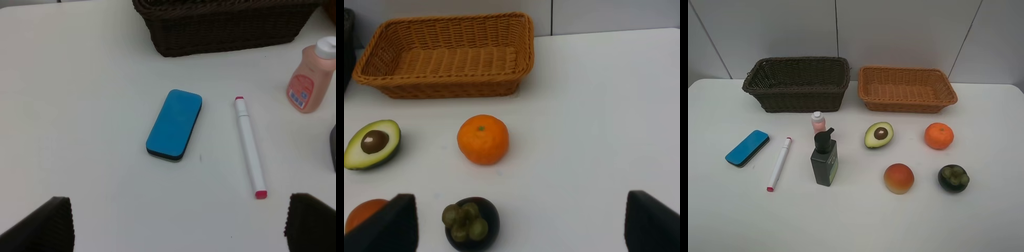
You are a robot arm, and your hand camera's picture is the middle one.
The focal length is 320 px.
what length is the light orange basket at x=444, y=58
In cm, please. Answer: About 31.2 centimeters
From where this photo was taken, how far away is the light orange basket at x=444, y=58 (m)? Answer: About 0.656 meters
